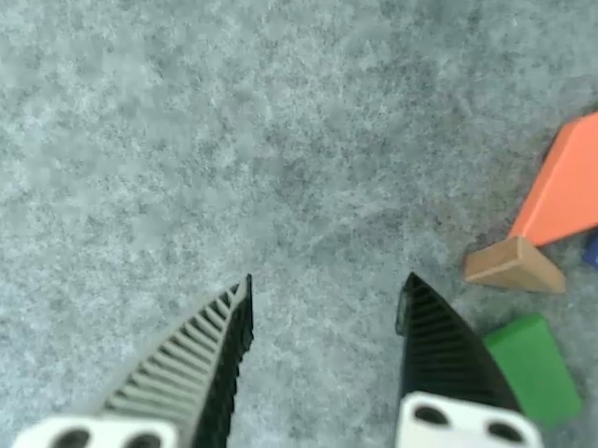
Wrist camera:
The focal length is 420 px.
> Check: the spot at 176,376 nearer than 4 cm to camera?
No
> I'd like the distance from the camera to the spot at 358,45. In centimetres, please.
14 cm
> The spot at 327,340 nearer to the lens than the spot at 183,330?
No
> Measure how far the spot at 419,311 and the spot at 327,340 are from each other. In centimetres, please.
4 cm
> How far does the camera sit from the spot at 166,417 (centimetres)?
8 cm
